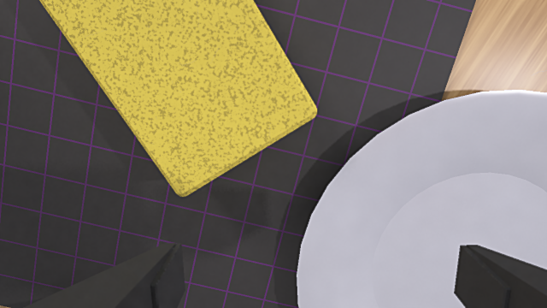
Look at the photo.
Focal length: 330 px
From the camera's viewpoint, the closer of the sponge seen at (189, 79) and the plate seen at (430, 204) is the sponge.
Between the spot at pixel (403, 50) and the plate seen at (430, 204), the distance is eighty-one millimetres.
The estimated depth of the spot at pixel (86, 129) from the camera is one hundred seventy-six millimetres.
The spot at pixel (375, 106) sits one hundred seventy-one millimetres from the camera.
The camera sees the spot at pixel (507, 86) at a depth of one hundred seventy-one millimetres.
